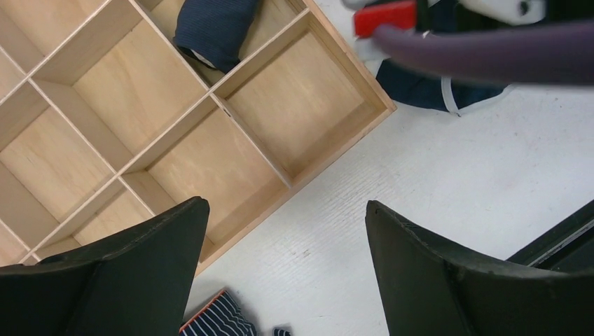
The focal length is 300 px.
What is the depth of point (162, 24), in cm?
29.1
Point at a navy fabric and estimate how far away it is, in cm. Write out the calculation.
Location: (215, 21)
Edges: (178, 15), (244, 37)
Span in pixels = sqrt((244 - 178)^2 + (37 - 15)^2) = 70 px
Actual span ≈ 5.6 cm
Distance = focal length * actual span / span in pixels = 300 * 5.6 / 70 = 24.0 cm
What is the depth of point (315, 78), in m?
0.297
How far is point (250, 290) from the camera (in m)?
0.330
